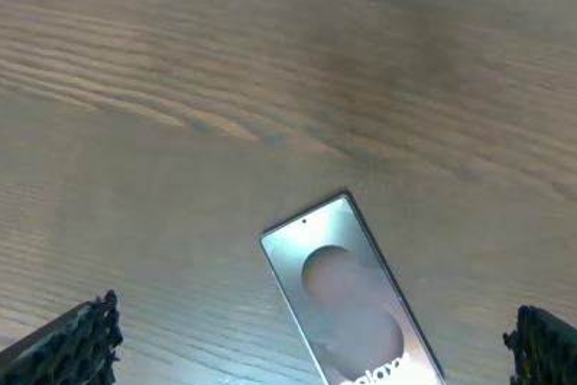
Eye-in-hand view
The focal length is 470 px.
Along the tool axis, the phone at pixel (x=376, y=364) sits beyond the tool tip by 17.8 cm.
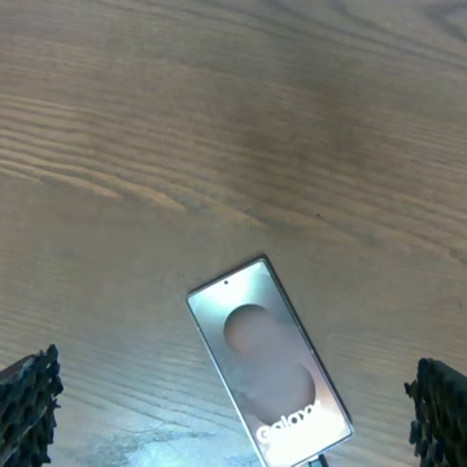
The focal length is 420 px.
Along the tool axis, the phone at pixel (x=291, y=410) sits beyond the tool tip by 18.0 cm.
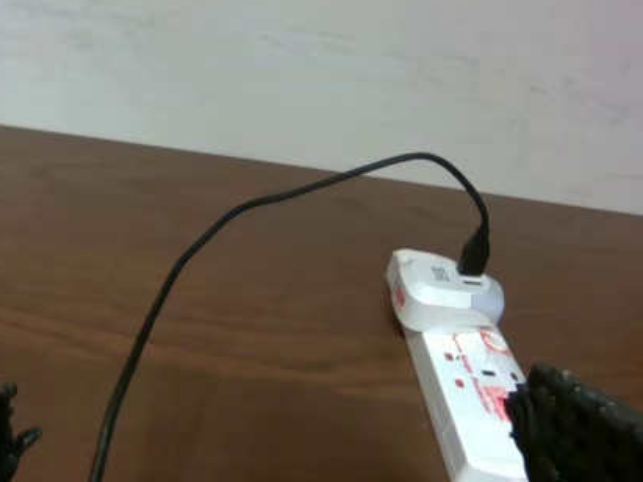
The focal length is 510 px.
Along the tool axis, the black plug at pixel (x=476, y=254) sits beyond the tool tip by 23.3 cm.
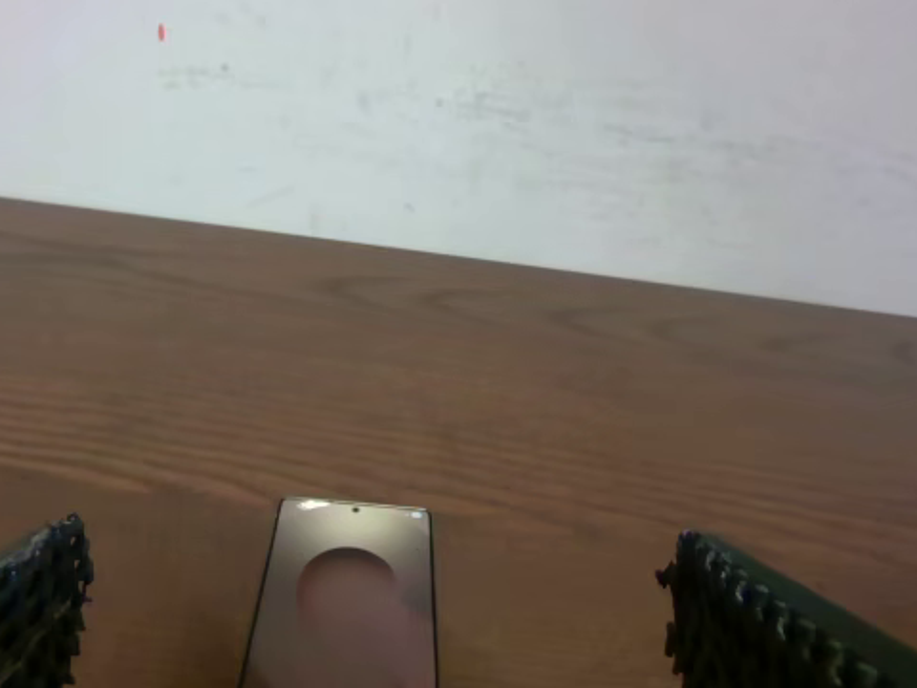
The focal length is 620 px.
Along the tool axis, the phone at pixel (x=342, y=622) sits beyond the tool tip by 11.8 cm.
